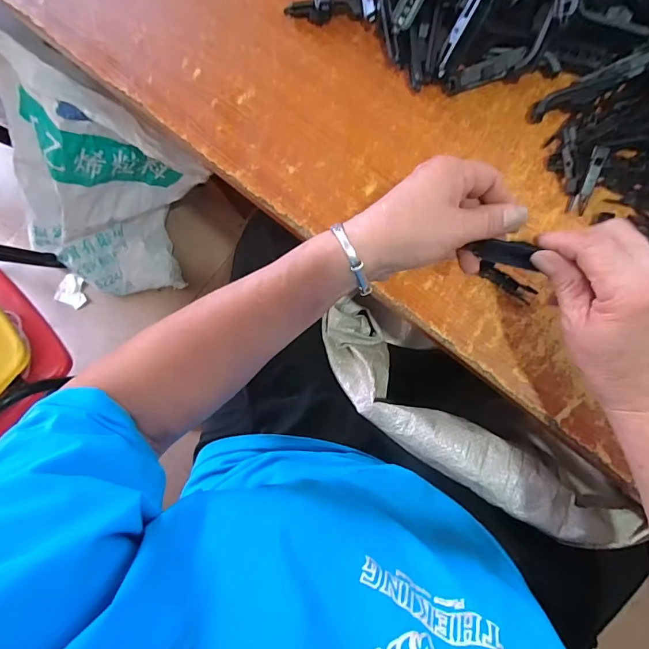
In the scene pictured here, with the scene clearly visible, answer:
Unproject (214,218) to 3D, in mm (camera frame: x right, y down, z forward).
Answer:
(-264, -254, 1037)

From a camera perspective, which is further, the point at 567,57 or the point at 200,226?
the point at 200,226

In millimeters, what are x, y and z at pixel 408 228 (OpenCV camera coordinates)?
(56, -62, 279)

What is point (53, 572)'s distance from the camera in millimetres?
167

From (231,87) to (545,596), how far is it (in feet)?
1.99

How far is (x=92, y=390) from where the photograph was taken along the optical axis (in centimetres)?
27.5

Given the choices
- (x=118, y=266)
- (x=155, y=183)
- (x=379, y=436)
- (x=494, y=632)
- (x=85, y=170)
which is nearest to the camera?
(x=494, y=632)

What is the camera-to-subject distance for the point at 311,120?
41.7cm

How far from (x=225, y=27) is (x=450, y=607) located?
21.62 inches

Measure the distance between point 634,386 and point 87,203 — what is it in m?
0.92

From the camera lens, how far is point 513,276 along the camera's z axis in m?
0.37

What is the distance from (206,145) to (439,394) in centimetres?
40.2

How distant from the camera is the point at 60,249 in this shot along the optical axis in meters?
1.04

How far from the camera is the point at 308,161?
41.2 centimetres

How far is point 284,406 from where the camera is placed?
47.1 cm

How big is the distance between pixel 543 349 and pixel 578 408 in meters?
0.06

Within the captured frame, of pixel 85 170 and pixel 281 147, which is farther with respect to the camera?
pixel 85 170

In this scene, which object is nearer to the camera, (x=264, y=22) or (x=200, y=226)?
(x=264, y=22)

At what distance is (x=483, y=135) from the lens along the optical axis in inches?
15.51

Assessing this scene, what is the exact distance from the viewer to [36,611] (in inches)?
6.12

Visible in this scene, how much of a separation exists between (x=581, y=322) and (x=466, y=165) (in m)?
0.13

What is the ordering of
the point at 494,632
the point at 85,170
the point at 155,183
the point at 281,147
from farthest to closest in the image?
1. the point at 155,183
2. the point at 85,170
3. the point at 281,147
4. the point at 494,632

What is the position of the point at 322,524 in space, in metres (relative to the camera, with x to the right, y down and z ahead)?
(-0.001, 0.136, 0.282)
